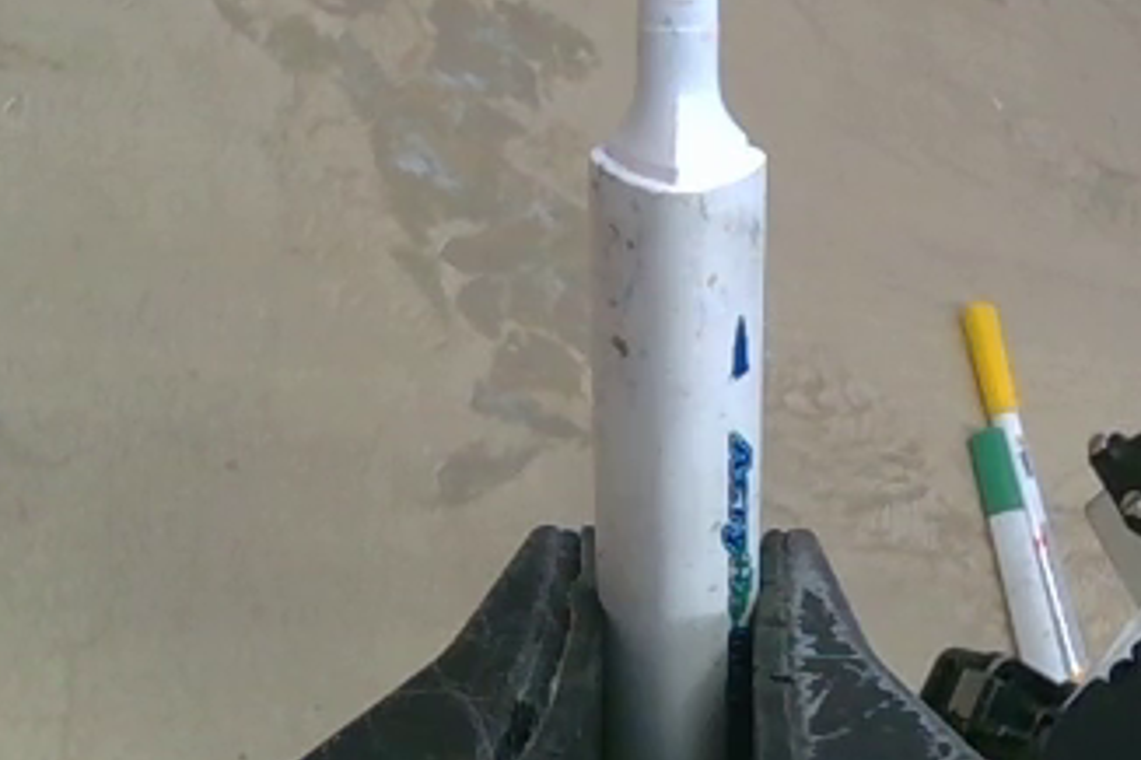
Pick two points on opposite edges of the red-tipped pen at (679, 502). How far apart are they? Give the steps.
Actual span ≈ 1.2 cm
Edge pixels: (596, 502), (757, 502)
Apparent span = 757 − 596 = 161 px
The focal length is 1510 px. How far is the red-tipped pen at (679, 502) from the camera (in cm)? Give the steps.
Distance from the camera = focal length × actual span / apparent span = 1510 × 1.2 / 161 = 11.3 cm
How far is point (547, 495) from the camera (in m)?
0.392
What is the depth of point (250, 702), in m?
0.316
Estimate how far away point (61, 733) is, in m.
0.289
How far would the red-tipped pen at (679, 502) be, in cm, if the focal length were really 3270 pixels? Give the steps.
Distance from the camera = focal length × actual span / apparent span = 3270 × 1.2 / 161 = 24.4 cm
